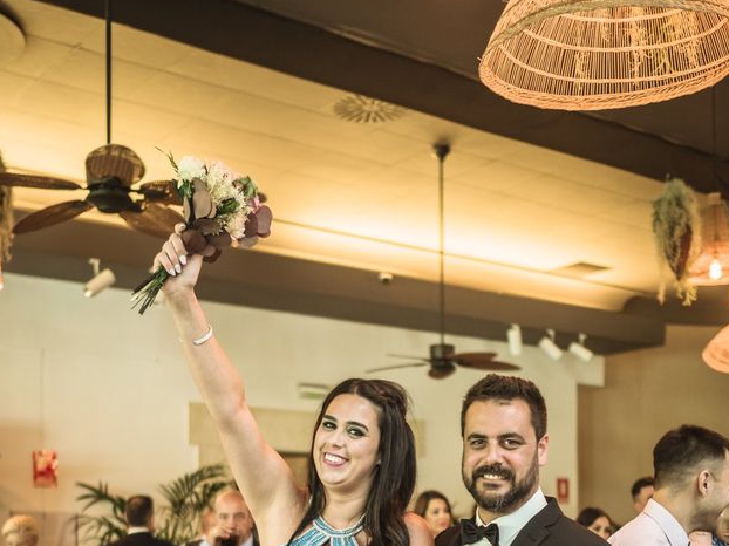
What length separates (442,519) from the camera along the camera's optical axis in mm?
7689

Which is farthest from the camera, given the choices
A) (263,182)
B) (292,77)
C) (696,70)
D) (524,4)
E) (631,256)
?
(631,256)

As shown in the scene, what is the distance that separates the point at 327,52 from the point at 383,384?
11.7 ft

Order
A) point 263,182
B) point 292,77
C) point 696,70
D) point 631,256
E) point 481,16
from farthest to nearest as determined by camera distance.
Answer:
1. point 631,256
2. point 263,182
3. point 292,77
4. point 481,16
5. point 696,70

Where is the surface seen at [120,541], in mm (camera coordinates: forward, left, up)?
(7156, 1436, -1581)

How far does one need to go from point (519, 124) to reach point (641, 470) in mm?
9014

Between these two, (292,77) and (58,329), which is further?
(58,329)

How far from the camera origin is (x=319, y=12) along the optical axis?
590cm

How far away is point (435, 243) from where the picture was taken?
1118 centimetres

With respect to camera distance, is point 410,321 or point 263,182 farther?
point 410,321

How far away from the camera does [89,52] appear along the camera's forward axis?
6.60 meters

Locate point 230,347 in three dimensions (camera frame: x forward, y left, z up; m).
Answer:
(11.64, 1.28, -0.71)

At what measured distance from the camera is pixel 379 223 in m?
10.5

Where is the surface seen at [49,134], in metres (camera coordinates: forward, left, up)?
(8.16, 2.11, 0.93)

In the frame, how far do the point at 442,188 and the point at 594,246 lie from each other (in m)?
2.77

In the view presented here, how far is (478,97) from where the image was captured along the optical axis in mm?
6740

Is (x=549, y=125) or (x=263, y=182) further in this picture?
(x=263, y=182)

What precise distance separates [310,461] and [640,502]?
450 cm

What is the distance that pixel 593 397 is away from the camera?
1523cm

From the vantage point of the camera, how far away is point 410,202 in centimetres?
974

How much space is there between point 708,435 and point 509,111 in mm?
3753

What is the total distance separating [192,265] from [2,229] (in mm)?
4369

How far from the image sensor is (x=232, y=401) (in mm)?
2581
